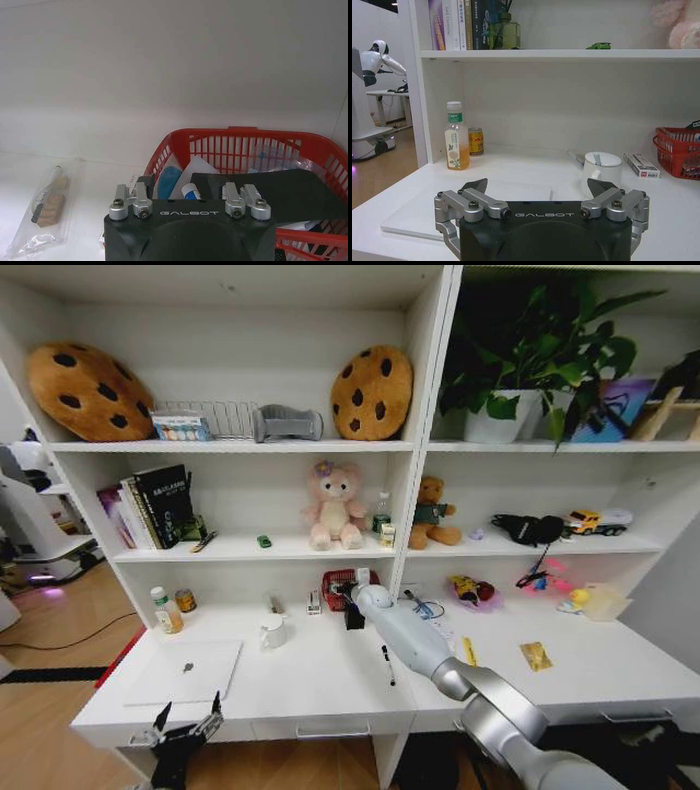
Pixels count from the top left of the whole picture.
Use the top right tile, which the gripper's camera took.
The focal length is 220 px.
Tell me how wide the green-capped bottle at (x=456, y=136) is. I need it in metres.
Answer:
0.068 metres.
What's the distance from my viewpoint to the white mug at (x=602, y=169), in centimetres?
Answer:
47.6 centimetres.
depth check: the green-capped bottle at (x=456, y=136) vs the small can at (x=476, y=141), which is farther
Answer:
The small can.
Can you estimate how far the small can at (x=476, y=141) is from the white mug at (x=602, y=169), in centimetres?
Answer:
43.8 centimetres.
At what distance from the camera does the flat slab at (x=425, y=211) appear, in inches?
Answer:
17.1 inches.
